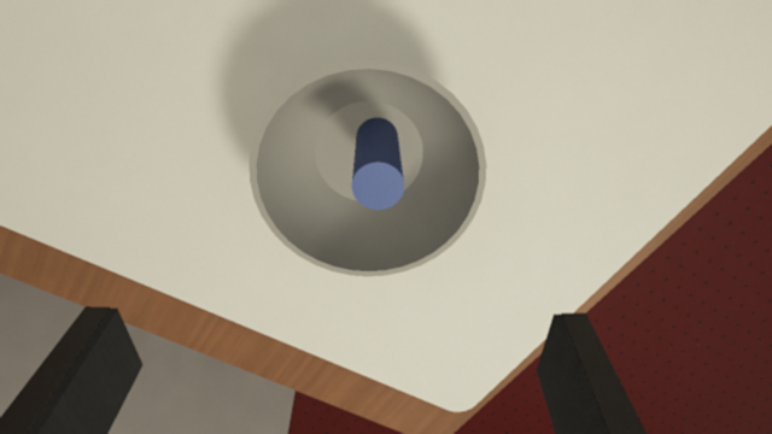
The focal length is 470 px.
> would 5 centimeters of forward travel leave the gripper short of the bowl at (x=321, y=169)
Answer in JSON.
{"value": true}
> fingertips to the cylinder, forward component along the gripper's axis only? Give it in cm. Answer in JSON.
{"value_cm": 8.3}
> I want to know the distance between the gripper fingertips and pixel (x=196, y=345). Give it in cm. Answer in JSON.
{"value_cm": 22.2}
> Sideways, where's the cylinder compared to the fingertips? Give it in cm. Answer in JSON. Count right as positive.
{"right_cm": 0.7}
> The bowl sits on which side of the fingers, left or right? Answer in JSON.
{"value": "left"}
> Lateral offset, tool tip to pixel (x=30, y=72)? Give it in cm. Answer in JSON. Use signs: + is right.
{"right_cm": -14.5}
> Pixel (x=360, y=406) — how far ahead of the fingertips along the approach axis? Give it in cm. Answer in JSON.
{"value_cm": 12.0}
